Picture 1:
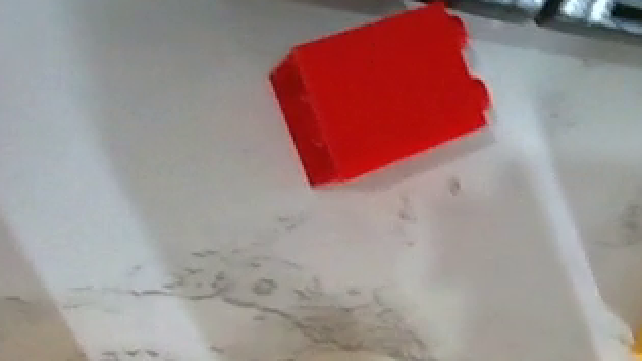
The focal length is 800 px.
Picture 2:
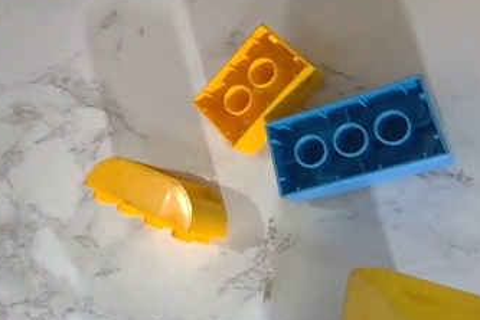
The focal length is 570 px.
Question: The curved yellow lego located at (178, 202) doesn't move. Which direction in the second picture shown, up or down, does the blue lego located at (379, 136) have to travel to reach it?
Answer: Down.

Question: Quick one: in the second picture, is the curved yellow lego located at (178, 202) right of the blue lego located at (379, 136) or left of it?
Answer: Left.

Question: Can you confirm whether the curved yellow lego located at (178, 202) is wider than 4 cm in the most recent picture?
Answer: No.

